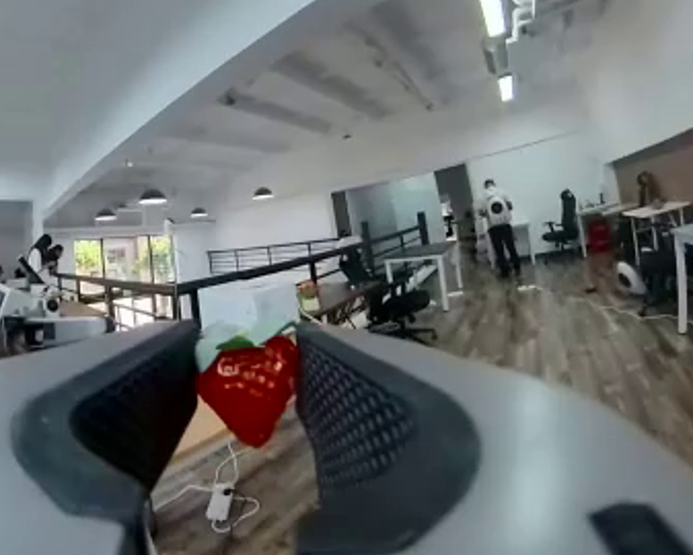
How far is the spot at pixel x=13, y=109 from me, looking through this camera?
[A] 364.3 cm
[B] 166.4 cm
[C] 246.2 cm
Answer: C
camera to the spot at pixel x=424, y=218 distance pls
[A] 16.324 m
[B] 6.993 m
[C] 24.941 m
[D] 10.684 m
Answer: B
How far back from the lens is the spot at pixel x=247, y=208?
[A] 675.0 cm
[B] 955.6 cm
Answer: A
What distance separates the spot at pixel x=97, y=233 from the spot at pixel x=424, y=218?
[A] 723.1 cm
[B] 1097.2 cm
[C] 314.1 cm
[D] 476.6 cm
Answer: A
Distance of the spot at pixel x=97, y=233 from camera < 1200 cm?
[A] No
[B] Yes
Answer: B
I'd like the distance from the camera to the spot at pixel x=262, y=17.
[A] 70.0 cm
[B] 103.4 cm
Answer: B
